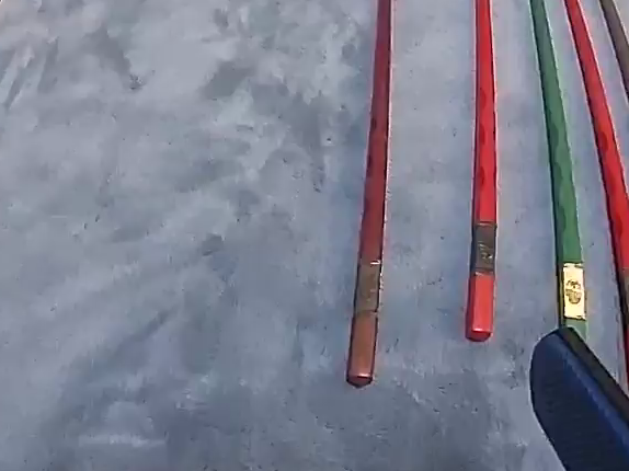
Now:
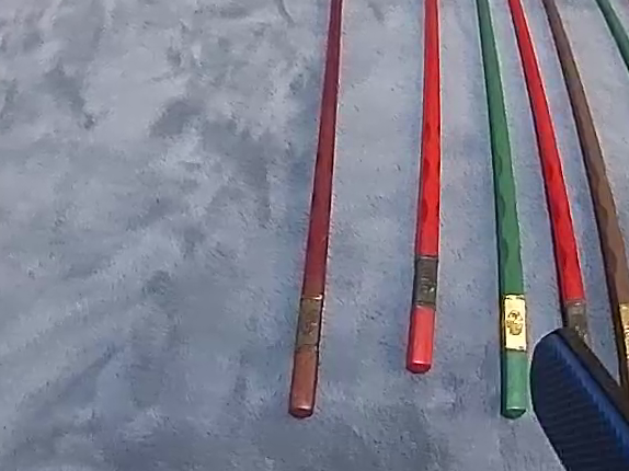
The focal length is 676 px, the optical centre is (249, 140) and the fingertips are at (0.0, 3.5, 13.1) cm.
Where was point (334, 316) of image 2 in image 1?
[393, 281]
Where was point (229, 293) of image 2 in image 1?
[285, 255]
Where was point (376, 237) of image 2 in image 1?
[433, 201]
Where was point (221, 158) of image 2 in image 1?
[274, 120]
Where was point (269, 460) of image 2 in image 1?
[327, 427]
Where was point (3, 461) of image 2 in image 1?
[49, 427]
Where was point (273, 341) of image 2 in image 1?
[331, 305]
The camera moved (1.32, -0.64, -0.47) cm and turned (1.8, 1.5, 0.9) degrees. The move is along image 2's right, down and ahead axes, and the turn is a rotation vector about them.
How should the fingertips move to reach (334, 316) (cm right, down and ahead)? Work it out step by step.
Same point in image 1: (393, 281)
Lens distortion: small
Corrected for the turn = (393, 281) rotated by (-1.8, -1.5, -0.9) degrees = (378, 300)
Parallax in x = 378 - 334 = 44 px
Pixels from centre = 378 - 249 = 129 px
Depth = (focal length * move right - pixels from centre * move ahead) / parallax = (676 * 1.32 - 129 * (-0.47)) / 44 = (892.32 - (-60.63)) / 44 = 952.95 / 44 = 21.7 cm
Right of the camera ≈ 2.8 cm
Down from the camera ≈ 5.8 cm
Offset = (right, down, depth) - fingertips = (2.8, 5.8, 21.7) - (0.0, 3.5, 13.1) = (2.8, 2.3, 8.6) cm
Would the fingertips close on that exact spot? no
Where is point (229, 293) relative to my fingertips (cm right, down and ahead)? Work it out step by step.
Same point in image 1: (285, 255)
Lens distortion: small
Corrected for the turn = (285, 255) rotated by (-1.8, -1.5, -0.9) degrees = (269, 276)
Parallax in x = 269 - 229 = 40 px
Pixels from centre = 269 - 249 = 20 px
Depth = (focal length * move right - pixels from centre * move ahead) / parallax = (676 * 1.32 - 20 * (-0.47)) / 40 = (892.32 - (-9.4)) / 40 = 901.72 / 40 = 22.5 cm
Right of the camera = (x - centre x) * depth / focal length = (229 - 249) * 22.5 / 676 = -0.7 cm
Down from the camera = (y - centre y) * depth / focal length = (293 - 140) * 22.5 / 676 = 5.1 cm
Offset = (right, down, depth) - fingertips = (-0.7, 5.1, 22.5) - (0.0, 3.5, 13.1) = (-0.7, 1.6, 9.4) cm
Would the fingertips close on that exact spot? no
